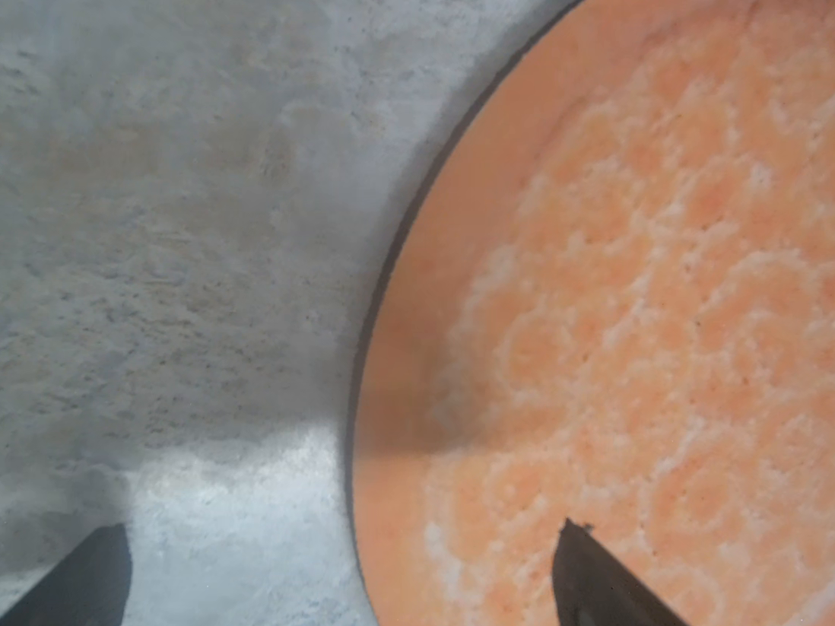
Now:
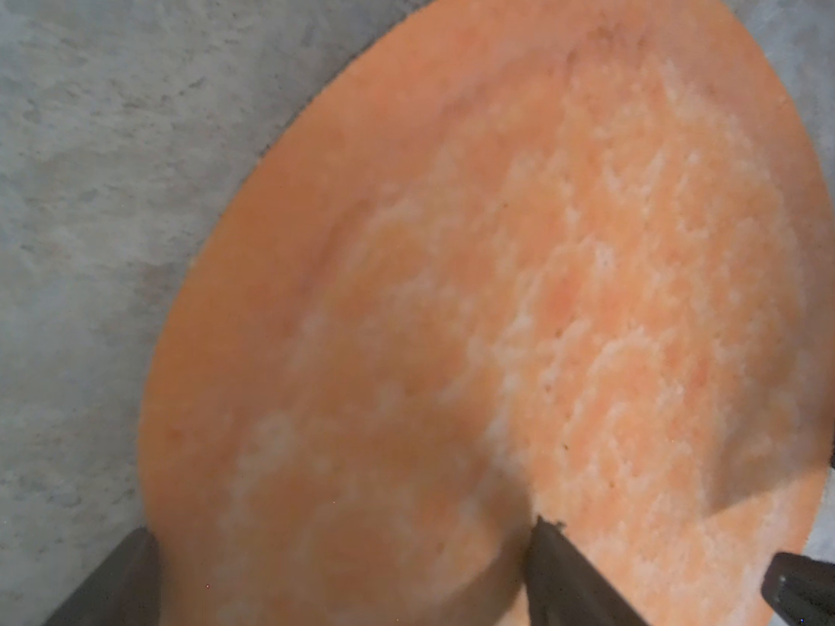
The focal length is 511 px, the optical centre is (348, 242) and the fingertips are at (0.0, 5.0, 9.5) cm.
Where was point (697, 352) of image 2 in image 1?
out of view
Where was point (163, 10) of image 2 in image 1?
out of view
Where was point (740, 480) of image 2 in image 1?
out of view
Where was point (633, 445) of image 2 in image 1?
[774, 355]
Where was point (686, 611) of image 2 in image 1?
[811, 535]
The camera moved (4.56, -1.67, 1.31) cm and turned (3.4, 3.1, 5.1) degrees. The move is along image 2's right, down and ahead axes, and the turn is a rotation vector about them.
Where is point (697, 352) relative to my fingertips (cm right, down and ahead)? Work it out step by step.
In image 1: out of view, so can't triangulate
Depth by eye ~ 12.6 cm
Right of the camera ~ 8.6 cm
Down from the camera ~ 2.5 cm
Offset = (right, down, depth) - fingertips = (8.6, 2.5, 12.6) - (0.0, 5.0, 9.5) = (8.6, -2.5, 3.1) cm
Is that point where the fingertips would close? no
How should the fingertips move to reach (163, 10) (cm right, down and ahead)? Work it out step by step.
In image 1: out of view, so can't triangulate
Depth by eye ~ 8.3 cm
Right of the camera ~ -3.0 cm
Down from the camera ~ -3.5 cm
Offset = (right, down, depth) - fingertips = (-3.0, -3.5, 8.3) - (0.0, 5.0, 9.5) = (-3.0, -8.5, -1.2) cm
Is that point where the fingertips would close? no
